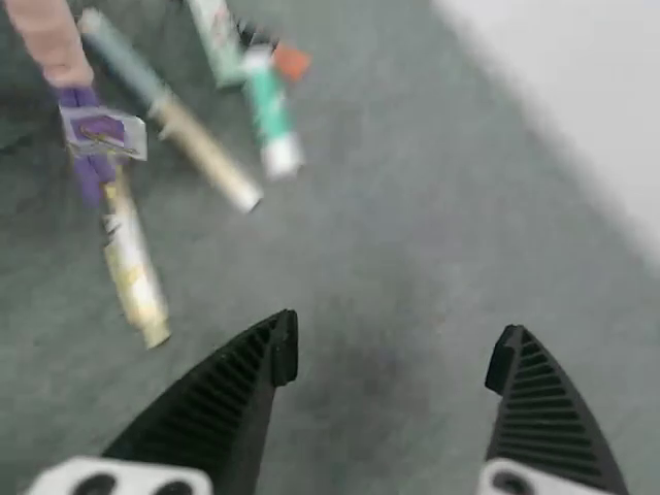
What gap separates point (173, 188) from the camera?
276 millimetres

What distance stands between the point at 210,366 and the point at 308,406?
19.6 centimetres

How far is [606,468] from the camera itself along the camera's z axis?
77mm

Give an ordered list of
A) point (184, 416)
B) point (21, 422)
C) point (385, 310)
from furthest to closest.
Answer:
point (385, 310) → point (21, 422) → point (184, 416)

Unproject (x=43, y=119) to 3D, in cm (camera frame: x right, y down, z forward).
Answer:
(-15.0, -6.6, 25.2)

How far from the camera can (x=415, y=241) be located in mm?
351

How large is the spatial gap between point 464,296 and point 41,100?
1.004 feet

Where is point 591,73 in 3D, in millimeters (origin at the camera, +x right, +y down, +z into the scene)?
(230, -145, 405)

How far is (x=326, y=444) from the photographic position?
0.287 meters

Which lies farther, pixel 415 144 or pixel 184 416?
pixel 415 144

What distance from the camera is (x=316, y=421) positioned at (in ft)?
0.942

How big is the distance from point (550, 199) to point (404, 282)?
7.45 inches

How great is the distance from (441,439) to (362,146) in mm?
215

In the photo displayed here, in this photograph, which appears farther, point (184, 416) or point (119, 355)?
point (119, 355)

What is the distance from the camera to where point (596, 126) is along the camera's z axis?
436 millimetres

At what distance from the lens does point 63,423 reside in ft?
0.754

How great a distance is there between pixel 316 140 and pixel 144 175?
0.118 m

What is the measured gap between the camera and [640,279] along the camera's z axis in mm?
472

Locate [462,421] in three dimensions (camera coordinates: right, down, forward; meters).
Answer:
(0.099, 0.128, 0.337)

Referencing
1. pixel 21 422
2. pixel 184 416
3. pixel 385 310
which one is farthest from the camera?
pixel 385 310

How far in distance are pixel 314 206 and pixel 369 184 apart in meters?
0.051

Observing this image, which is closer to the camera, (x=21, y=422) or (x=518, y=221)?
(x=21, y=422)

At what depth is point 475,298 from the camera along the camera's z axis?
1.203 feet
